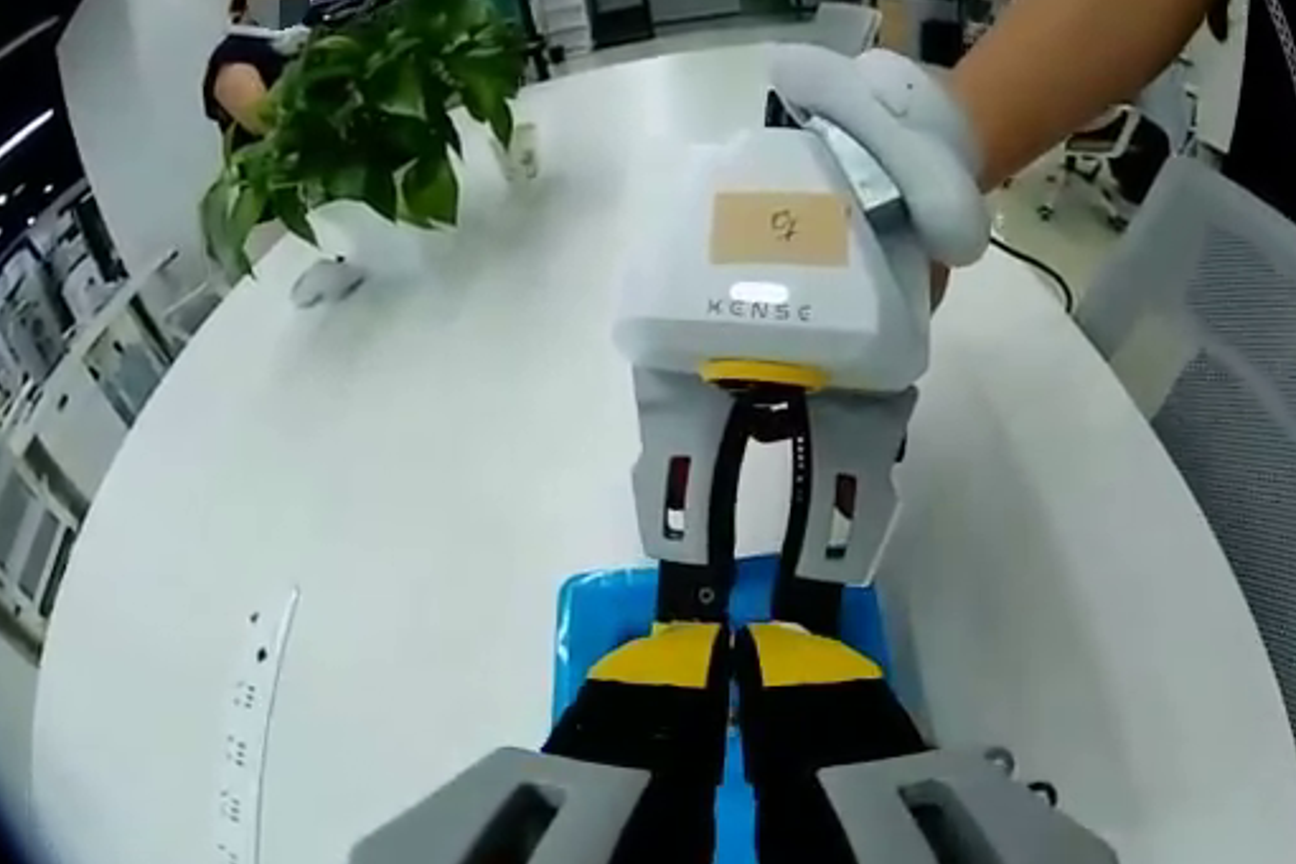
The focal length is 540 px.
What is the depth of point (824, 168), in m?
0.098
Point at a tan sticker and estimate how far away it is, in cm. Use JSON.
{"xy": [789, 227], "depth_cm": 9.5}
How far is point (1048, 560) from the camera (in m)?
0.229
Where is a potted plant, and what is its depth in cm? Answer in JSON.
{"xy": [359, 128], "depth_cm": 35.9}
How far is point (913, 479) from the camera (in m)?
0.279
